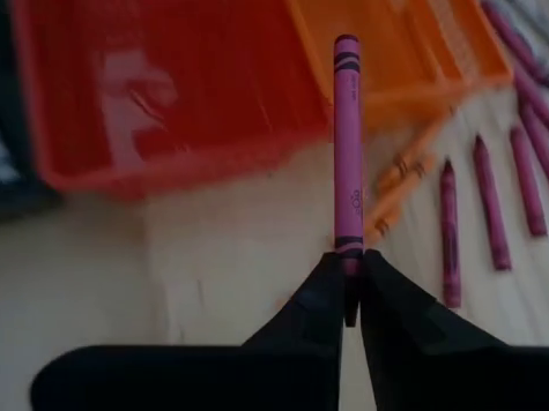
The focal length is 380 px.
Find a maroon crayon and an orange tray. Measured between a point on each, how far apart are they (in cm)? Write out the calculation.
Maroon crayon: at (486, 179), depth ≈ 23.6 cm
Orange tray: at (431, 52), depth ≈ 24.8 cm
Gap in the image plane ≈ 9.1 cm
Depth gap = 24.8 - 23.6 = 1.2 cm
Straight-line distance = √(gap in the image plane² + depth gap²) = √(9.1² + 1.2²) = 9.2 cm
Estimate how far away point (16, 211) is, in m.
0.168
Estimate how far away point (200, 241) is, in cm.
18.7
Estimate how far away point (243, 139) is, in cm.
20.8
